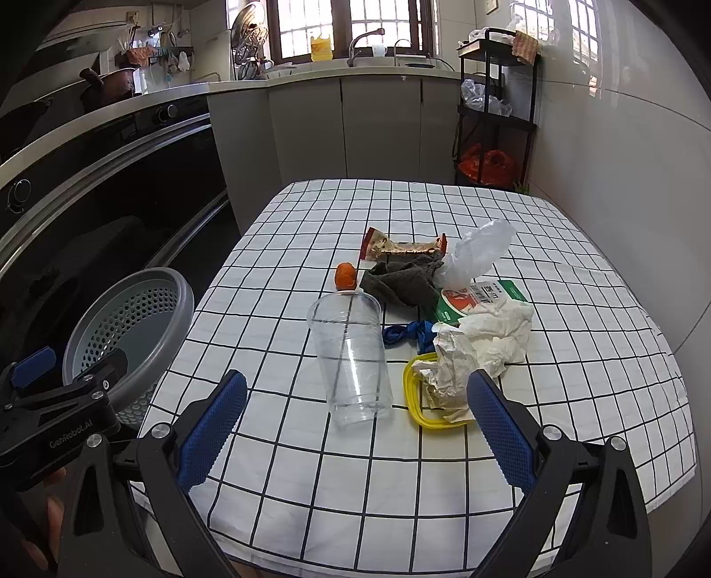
the grey perforated bin at <129, 329> camera range = 15 inches
farthest of the blue scrap at <407, 334> and the checked table at <445, 467> = The blue scrap
the snack wrapper at <402, 247> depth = 15 inches
far object the black shelf rack at <493, 111> vs the surface at <305, 321> = The black shelf rack at <493, 111>
lens-to-dark cloth at <400, 280> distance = 11 inches
the surface at <255, 268> vs the surface at <376, 122> nearer camera = The surface at <255, 268>
sensor-to-surface at <375, 203> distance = 20 inches
depth order the surface at <582, 300> vs the surface at <388, 488> - farther = The surface at <582, 300>
